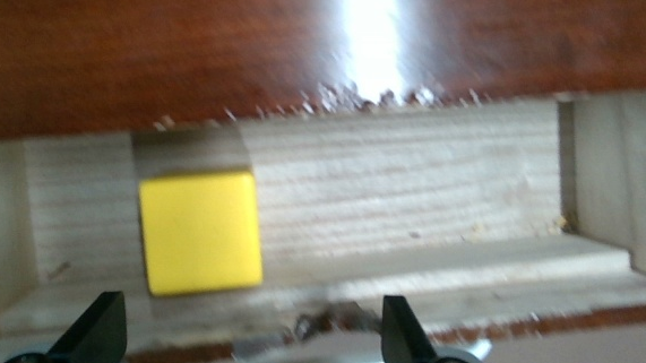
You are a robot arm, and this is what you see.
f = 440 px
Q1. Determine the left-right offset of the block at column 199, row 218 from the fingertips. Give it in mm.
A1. left by 27 millimetres

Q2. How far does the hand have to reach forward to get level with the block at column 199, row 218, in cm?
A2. 3 centimetres

